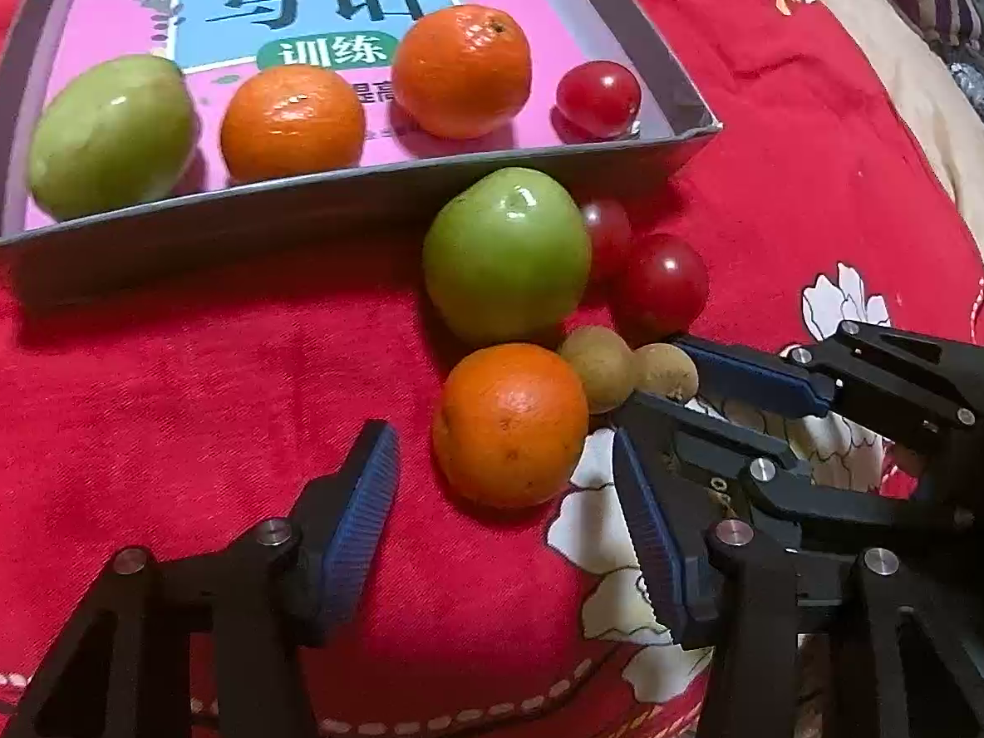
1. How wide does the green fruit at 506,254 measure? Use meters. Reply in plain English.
0.040 m wide.
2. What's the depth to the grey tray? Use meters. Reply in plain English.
The depth is 0.085 m.
